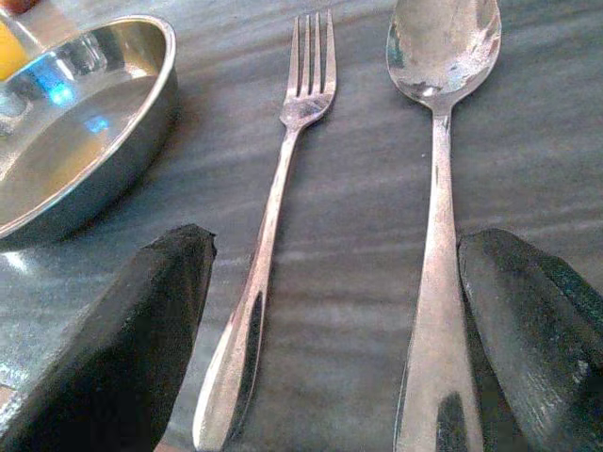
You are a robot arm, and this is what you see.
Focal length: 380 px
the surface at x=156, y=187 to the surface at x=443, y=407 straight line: 13.7 cm.
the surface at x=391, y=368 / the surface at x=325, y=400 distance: 1.8 cm.
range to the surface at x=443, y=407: 8.2 cm.
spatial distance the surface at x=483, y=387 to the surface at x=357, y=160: 7.8 cm.
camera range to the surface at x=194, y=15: 24.5 cm.
